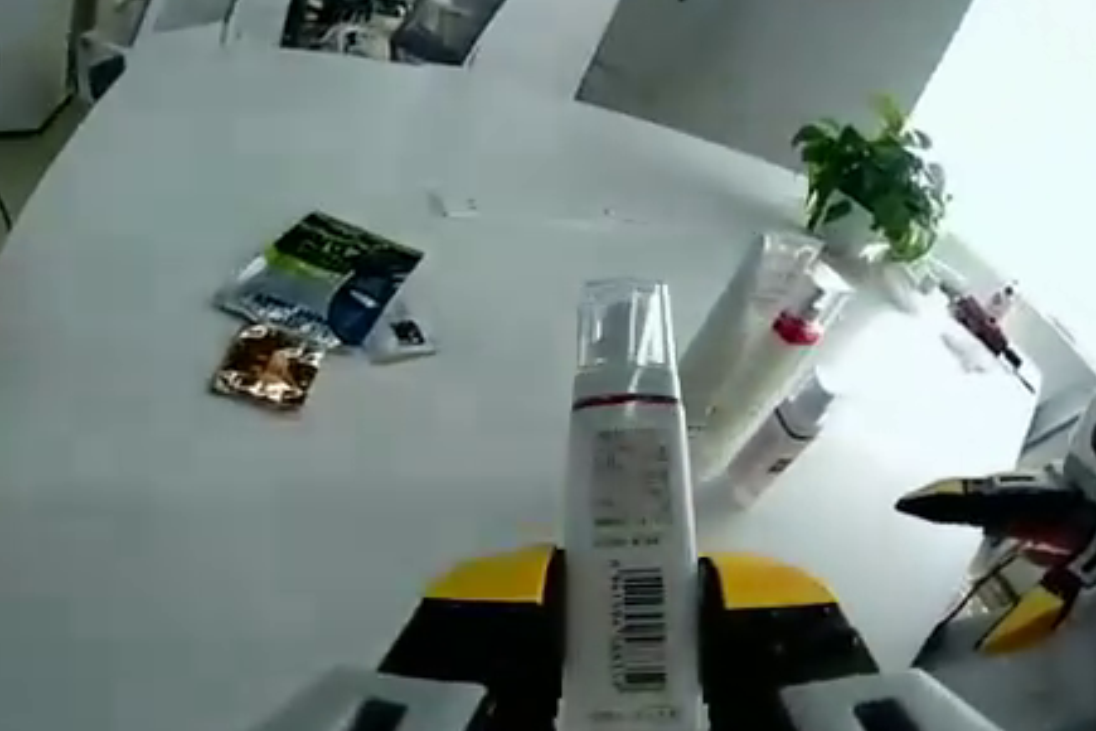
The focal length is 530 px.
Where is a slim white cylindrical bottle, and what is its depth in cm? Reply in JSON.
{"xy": [626, 543], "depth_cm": 10.3}
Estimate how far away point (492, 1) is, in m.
1.852
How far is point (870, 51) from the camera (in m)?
2.305
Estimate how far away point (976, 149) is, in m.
1.997
